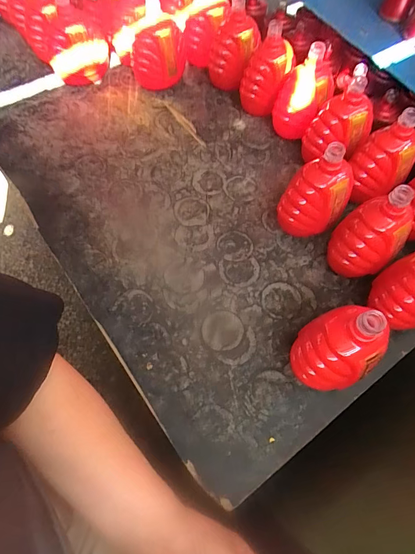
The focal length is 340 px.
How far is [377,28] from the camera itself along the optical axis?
40.18 inches

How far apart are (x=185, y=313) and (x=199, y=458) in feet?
0.687

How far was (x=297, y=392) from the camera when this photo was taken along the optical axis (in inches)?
19.32

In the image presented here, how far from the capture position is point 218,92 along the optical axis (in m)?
0.790

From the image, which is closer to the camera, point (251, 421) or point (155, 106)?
point (251, 421)

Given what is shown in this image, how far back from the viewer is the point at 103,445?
346 millimetres

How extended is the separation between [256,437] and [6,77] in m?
0.933

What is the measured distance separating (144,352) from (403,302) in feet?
1.229

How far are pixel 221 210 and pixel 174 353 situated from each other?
0.281m

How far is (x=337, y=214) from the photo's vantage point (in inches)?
21.87

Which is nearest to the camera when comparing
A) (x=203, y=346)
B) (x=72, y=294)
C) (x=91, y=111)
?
(x=203, y=346)

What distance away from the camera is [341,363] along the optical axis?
40.5cm

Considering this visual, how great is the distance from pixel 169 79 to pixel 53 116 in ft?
0.903

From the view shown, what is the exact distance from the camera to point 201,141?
732 millimetres

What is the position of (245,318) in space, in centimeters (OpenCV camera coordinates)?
(6.0, 6.7, 54.5)

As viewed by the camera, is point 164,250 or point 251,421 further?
point 164,250

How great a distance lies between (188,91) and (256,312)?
55.0 cm

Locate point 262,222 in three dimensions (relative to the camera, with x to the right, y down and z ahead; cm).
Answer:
(10.1, -10.1, 63.1)

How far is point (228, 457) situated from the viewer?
453mm

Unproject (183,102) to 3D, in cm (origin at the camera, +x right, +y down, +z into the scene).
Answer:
(-5.4, -39.7, 77.9)

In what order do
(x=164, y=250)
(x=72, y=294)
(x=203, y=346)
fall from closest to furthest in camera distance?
(x=203, y=346) < (x=164, y=250) < (x=72, y=294)

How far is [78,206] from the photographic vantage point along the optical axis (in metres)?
0.661

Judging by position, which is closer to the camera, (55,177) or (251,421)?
(251,421)
